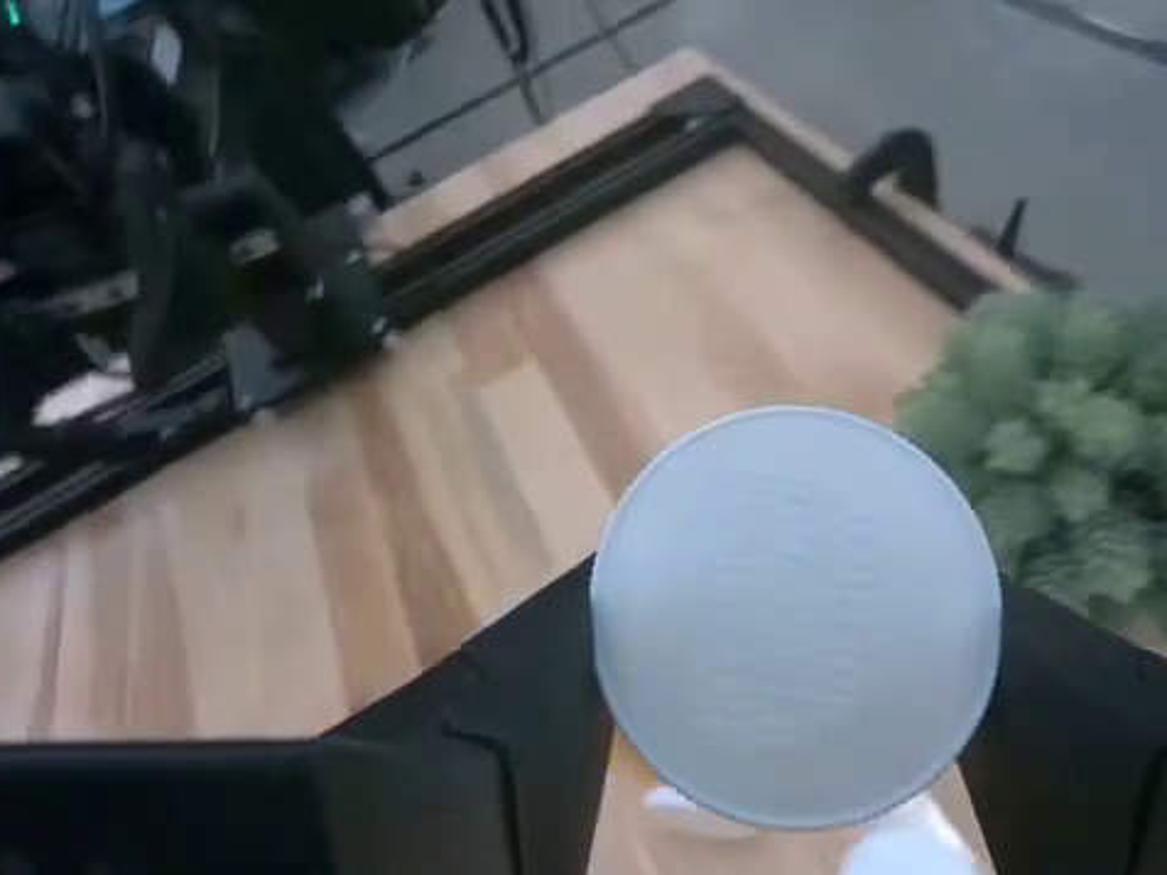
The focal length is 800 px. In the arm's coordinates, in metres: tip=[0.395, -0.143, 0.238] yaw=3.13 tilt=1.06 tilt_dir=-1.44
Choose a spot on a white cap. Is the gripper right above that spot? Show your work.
White cap: pixel (798, 587)
Where the gripper would land: (778, 581)
Error right in the image ≈ 0.004 m
Error up in the image ≈ -0.013 m
Image right, in the arm's axes = (cos(yaw), sin(yaw)) = (cos(3.13), sin(3.13)) = (-1.000, 0.012)
Image up, in the arm's axes = (-sin(yaw), cos(yaw)) = (-0.012, -1.000)
Move = error right × image right + error up × image up = 0.004 × (-1.000, 0.012) + (-0.013) × (-0.012, -1.000) = (-0.004, 0.013) m
Goal = tip + move = (0.395, -0.143) + (-0.004, 0.013) = (0.391, -0.130) m
Distance to move = √((-0.004)² + 0.013²) = 0.014 m
Lined up (within 0.02 m)? 0.014 < 0.02, so yes
